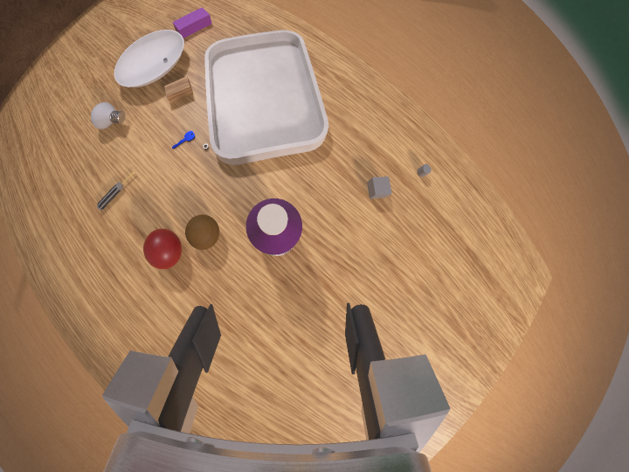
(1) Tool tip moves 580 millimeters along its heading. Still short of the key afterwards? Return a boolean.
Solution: false
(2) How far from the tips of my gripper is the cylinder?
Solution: From the fingertips, the distance to the cylinder comes to 435 millimeters.
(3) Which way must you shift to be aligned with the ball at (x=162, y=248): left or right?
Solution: Relative to my fingers, the ball at (x=162, y=248) is on my left.
